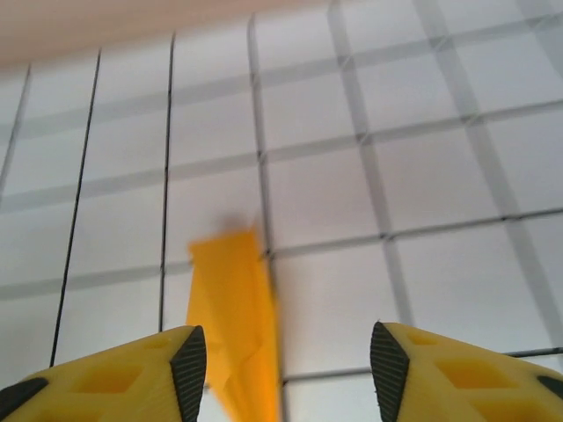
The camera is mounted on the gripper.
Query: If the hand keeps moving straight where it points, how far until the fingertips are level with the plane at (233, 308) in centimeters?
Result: 14.4 cm
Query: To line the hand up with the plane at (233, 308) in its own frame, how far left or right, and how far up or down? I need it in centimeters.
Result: 4.0 cm to the left, then 11.5 cm down
